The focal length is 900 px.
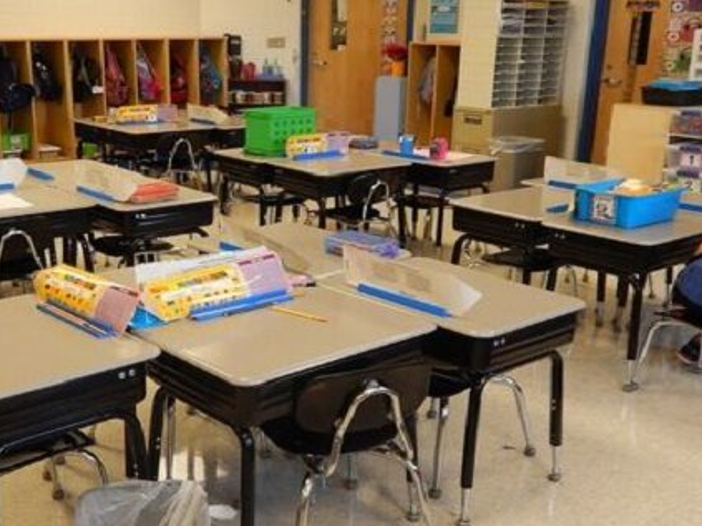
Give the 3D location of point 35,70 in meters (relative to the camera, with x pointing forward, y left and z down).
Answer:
(8.63, 3.07, -1.87)

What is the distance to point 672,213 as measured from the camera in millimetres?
4429

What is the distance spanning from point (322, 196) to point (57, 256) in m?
1.70

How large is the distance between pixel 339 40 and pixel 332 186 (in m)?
4.93

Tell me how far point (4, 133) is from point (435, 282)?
691 centimetres

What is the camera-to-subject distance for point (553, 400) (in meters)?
3.21

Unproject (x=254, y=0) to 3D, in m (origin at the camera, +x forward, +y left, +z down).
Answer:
(9.81, 1.05, -2.85)

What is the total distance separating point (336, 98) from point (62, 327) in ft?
25.3

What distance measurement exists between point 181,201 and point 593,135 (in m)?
5.27

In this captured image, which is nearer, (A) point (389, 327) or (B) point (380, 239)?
(A) point (389, 327)

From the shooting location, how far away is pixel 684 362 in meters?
4.48

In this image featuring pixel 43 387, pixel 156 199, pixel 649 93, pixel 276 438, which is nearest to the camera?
pixel 43 387

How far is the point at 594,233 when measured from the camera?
404cm

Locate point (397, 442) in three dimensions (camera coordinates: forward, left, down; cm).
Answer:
(271, -14, 54)

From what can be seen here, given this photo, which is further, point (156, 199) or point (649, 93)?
point (649, 93)

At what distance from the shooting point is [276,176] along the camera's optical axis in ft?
18.4

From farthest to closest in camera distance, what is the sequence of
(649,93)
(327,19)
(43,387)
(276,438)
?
(327,19), (649,93), (276,438), (43,387)

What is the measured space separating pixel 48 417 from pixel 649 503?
207 centimetres

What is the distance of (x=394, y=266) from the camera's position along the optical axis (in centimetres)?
297

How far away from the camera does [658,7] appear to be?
7839 millimetres

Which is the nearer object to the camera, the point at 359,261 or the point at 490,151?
the point at 359,261

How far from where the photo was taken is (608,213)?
419 cm

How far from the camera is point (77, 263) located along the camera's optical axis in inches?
202
